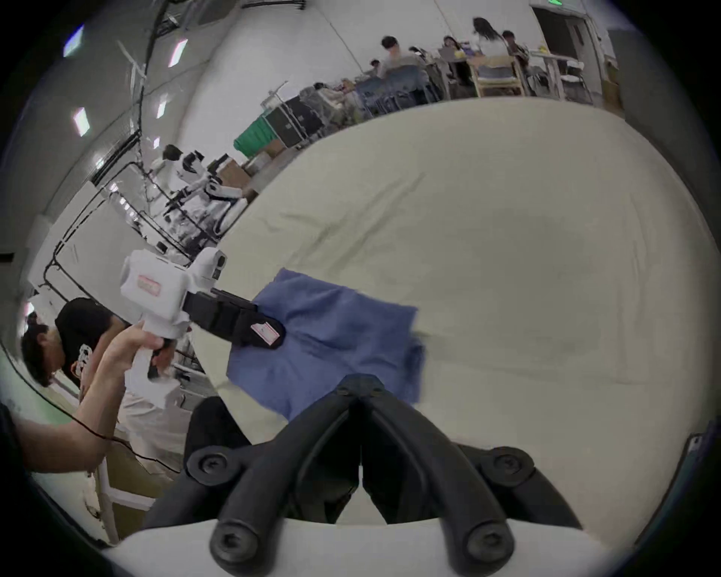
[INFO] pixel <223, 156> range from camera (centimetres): 654
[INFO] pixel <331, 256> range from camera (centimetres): 41
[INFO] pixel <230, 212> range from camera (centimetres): 213
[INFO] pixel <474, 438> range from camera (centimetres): 15
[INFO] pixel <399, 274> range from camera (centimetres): 31
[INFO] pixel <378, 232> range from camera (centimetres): 38
